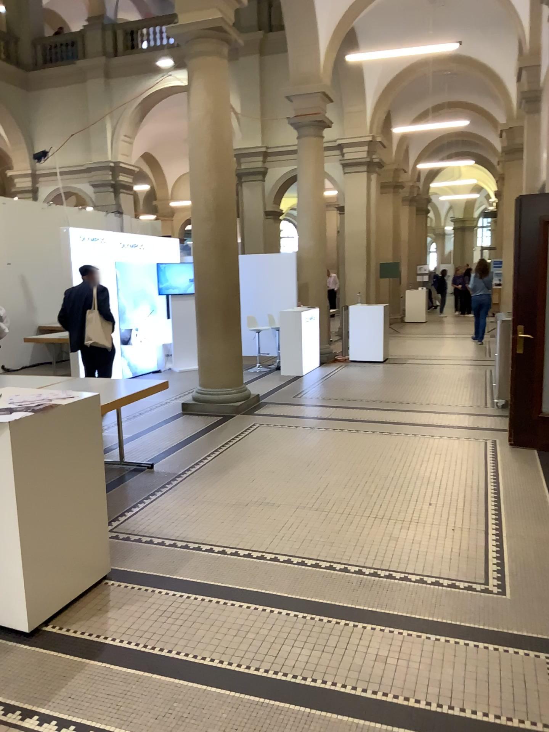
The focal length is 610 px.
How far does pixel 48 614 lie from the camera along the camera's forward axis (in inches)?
112

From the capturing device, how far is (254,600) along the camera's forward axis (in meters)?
2.97

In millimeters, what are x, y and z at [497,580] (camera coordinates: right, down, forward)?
(1133, 1106, 3109)

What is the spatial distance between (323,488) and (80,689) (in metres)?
2.37

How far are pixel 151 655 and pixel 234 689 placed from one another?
419mm

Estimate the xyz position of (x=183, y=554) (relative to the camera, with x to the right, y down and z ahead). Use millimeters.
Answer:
(-527, 1087, 3467)

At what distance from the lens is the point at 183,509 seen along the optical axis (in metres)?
4.14

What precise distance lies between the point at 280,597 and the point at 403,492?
5.30 feet

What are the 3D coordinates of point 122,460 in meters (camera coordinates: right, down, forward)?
(-1.24, 0.79, 4.96)

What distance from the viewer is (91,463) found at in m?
3.08

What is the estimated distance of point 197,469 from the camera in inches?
195

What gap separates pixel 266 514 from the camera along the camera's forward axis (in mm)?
4016

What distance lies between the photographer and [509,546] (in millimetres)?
3469

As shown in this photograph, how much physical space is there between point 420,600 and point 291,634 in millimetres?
680

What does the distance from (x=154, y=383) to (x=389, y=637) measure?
2.84 m

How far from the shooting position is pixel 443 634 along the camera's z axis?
2648 millimetres

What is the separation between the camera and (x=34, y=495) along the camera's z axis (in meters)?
2.69
